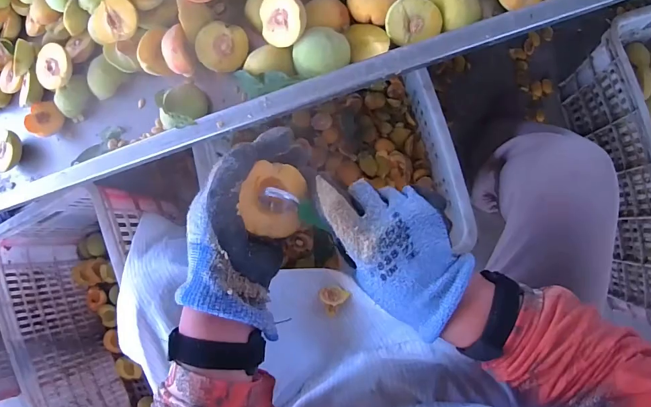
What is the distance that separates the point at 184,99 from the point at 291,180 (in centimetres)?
19.7

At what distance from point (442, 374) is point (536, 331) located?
4.51 inches

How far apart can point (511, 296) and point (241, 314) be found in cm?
19.5

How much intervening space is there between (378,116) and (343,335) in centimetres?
37.8

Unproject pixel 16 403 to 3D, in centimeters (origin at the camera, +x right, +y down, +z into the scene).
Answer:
(-98.1, 75.0, 99.8)

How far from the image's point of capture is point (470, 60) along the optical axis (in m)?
0.828

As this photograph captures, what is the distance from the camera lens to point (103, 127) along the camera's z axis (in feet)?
1.562

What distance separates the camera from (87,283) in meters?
0.851

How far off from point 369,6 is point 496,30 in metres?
0.140

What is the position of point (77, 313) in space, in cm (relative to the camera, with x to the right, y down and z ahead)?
(-56.0, 28.0, 82.0)

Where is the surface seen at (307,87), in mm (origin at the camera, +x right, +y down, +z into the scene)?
(-16, -112, 391)

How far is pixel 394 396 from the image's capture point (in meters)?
0.335

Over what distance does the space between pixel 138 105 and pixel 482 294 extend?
1.447 ft

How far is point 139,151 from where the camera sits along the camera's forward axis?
16.64 inches

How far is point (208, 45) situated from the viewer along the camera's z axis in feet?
1.365

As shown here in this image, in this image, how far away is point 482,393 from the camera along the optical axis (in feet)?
1.100

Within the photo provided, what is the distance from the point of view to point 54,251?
813 millimetres

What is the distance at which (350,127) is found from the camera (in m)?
0.656
